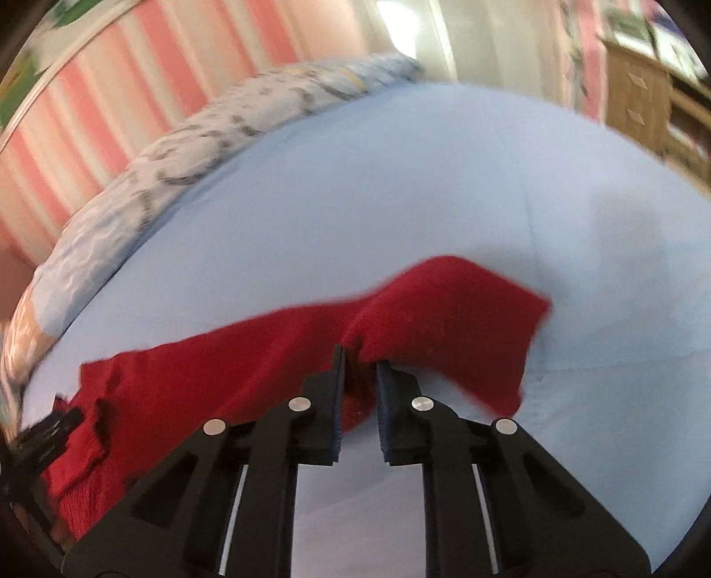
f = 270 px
Farther one, pixel 409,419 or pixel 565,334? Answer: pixel 565,334
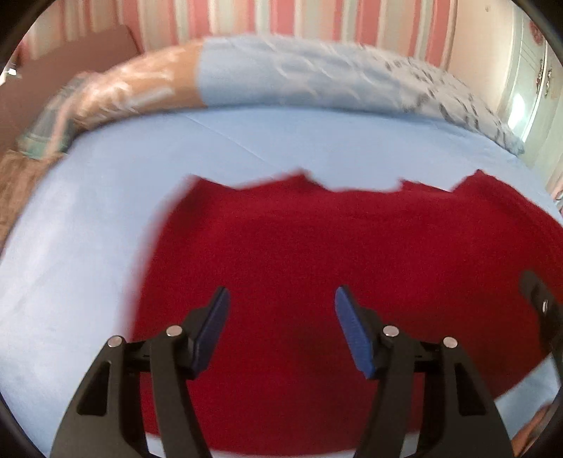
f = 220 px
Farther one, pixel 151,163 or pixel 296,101? Answer: pixel 296,101
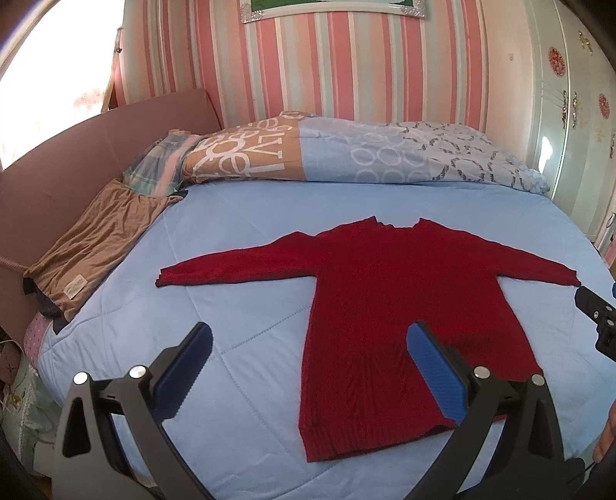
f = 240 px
Farther one, pixel 173,73 or pixel 221,113? Answer: pixel 221,113
